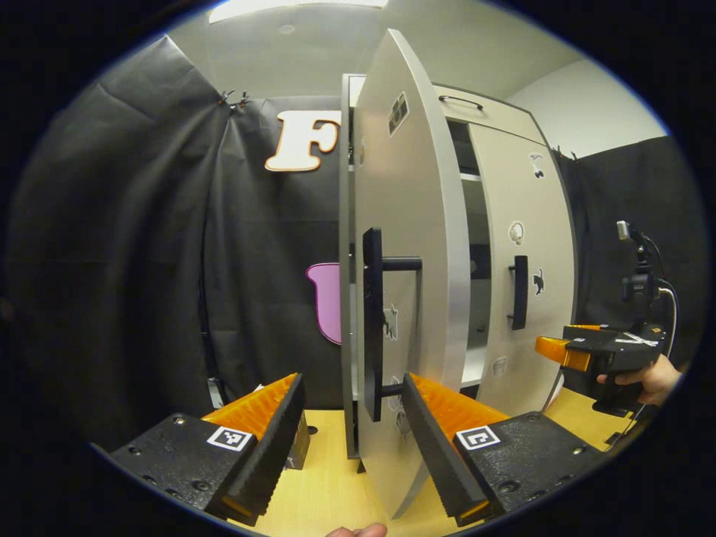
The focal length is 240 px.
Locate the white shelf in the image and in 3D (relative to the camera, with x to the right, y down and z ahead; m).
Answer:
[470, 365], at (0.262, 0.254, 0.464)

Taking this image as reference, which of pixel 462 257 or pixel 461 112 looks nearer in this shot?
pixel 462 257

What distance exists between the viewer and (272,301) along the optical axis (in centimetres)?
68.9

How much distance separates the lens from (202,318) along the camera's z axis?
1.875 feet

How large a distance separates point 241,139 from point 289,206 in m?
0.352

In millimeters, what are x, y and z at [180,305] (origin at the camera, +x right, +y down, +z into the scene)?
(-459, 107, 485)

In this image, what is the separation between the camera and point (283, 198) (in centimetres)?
67.7

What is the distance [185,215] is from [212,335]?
1.327ft

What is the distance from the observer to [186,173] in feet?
1.540

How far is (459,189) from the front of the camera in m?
0.123

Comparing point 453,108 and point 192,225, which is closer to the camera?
point 453,108

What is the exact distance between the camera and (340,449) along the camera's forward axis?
20.30 inches

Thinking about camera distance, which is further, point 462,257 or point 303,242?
point 303,242

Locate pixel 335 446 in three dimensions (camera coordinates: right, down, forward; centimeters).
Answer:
(-6.7, 61.6, 53.3)

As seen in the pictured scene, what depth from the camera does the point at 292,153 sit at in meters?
0.669

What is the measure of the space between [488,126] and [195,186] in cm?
76.2

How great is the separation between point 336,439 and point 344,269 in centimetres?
63.9

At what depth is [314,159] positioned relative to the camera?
2.238 feet

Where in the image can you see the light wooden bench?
[333,485]
